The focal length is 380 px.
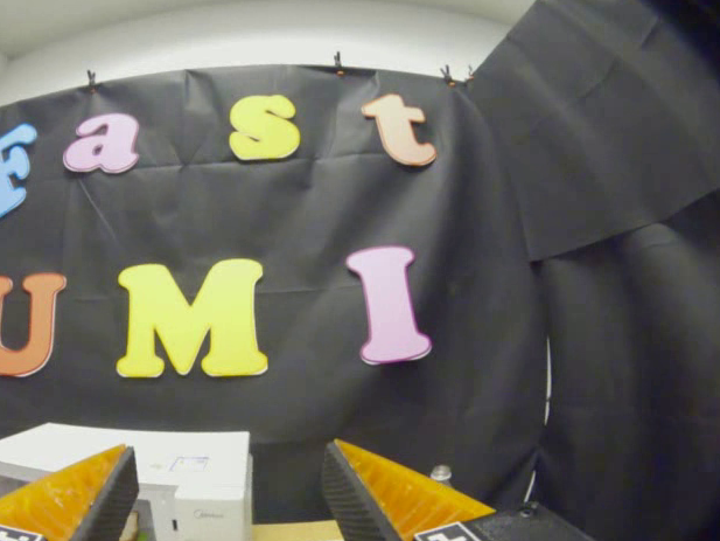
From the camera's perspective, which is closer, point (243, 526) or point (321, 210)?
point (243, 526)

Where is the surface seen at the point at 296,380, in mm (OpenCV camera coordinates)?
(-128, 271, 777)

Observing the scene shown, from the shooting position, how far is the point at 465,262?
95.7 cm

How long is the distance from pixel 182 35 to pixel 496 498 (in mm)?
2422

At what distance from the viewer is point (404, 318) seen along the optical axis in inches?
34.46

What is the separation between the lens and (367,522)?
0.093m

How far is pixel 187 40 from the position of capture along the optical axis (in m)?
1.376

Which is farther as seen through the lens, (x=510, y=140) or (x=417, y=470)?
(x=510, y=140)

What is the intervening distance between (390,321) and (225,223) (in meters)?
0.470

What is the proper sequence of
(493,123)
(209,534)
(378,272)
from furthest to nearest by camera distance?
1. (493,123)
2. (378,272)
3. (209,534)

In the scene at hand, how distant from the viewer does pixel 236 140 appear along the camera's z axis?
923 millimetres

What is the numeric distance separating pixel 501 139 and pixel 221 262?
3.011 ft

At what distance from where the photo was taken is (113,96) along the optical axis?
2.737 feet

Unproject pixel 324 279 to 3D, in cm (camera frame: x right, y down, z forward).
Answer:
(-8.1, 2.5, 86.4)

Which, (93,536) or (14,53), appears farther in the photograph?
(14,53)

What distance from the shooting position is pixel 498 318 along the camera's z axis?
0.910 m

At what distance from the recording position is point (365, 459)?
13.3 centimetres

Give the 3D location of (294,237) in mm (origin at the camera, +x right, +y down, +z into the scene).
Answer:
(-153, -88, 879)

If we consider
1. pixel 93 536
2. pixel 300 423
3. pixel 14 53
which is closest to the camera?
pixel 93 536

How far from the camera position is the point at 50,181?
707 mm

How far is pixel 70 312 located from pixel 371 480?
85.1 centimetres

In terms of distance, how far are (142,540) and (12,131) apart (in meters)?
1.265

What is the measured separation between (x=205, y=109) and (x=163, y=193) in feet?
1.109
